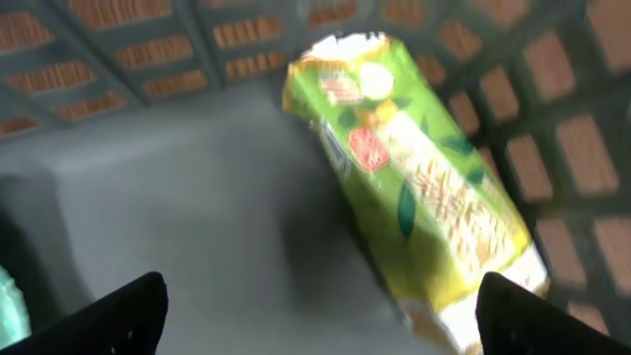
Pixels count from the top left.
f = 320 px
Can you tell how far the surface at column 337, row 51 is from the camera? Answer in a sentence.
The distance between the lens and the surface at column 337, row 51 is 14.7 cm.
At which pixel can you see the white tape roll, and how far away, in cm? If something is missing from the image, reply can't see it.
can't see it
Judge whether the surface at column 193, row 23 lies more than 5.3 cm away from the camera. Yes or no?
yes
